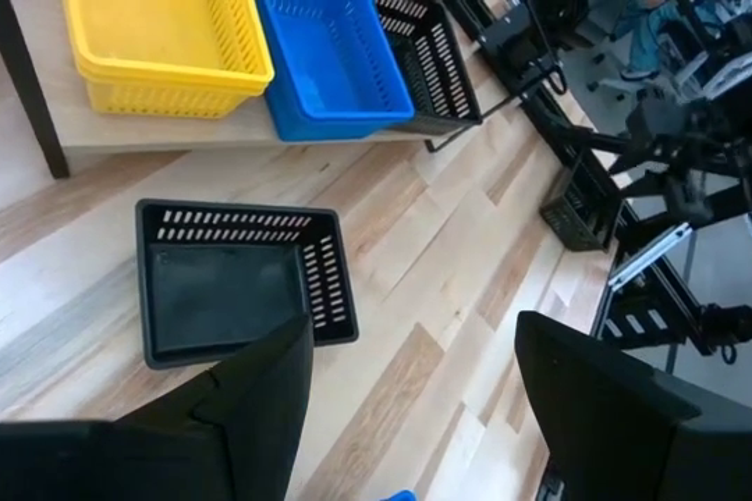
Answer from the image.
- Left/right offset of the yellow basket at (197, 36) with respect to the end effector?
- left: 145 mm
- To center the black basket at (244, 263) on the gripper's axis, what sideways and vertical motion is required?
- left: 121 mm; down: 83 mm
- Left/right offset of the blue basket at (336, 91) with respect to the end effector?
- left: 47 mm
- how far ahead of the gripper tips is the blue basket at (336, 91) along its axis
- 361 mm
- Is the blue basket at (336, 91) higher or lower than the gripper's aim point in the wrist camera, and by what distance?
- up: 56 mm
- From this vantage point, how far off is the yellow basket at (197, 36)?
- 340 mm
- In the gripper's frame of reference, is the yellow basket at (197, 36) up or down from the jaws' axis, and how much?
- up: 95 mm
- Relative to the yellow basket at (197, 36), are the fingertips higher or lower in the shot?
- lower
